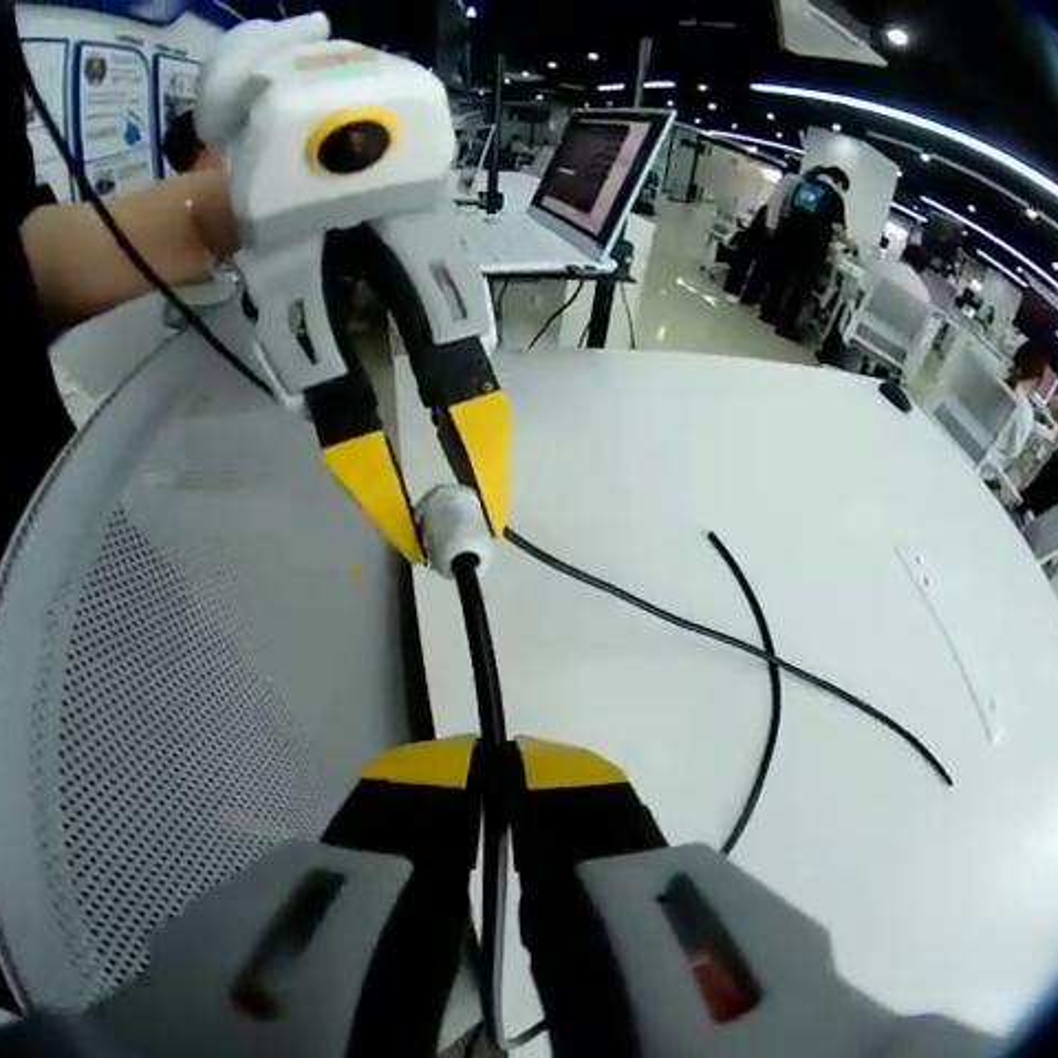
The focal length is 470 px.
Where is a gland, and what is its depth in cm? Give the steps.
Position in the image: (452, 530)
Endpoints: (422, 540), (484, 519)
Apparent size = √((484 − 422)² + (540 − 519)²) = 65 px
True size ≈ 2.1 cm
Distance = focal length × true size ÷ apparent size = 470 × 2.1 ÷ 65 = 15.2 cm
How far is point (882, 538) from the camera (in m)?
0.452
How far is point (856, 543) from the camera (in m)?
0.441
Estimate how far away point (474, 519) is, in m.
0.143
